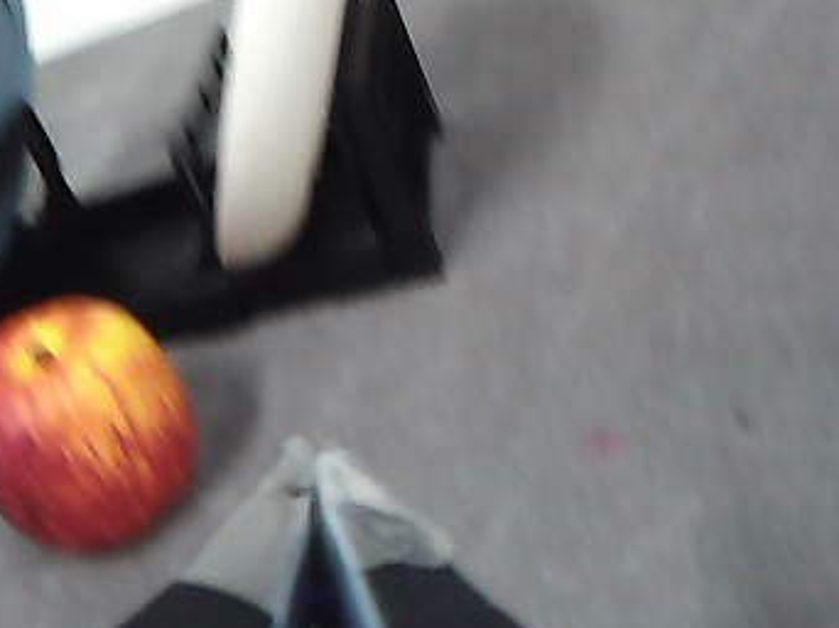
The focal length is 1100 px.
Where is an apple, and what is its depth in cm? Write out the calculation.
Location: (69, 410)
Endpoints: (5, 319), (146, 532)
Size in the image = √((146 − 5)² + (532 − 319)²) = 255 px
Real size ≈ 8.2 cm
Distance from the camera = focal length × real size / size in the image = 1100 × 8.2 / 255 = 35.4 cm
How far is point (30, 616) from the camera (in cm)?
34.7
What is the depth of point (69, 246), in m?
0.512
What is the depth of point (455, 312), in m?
0.384
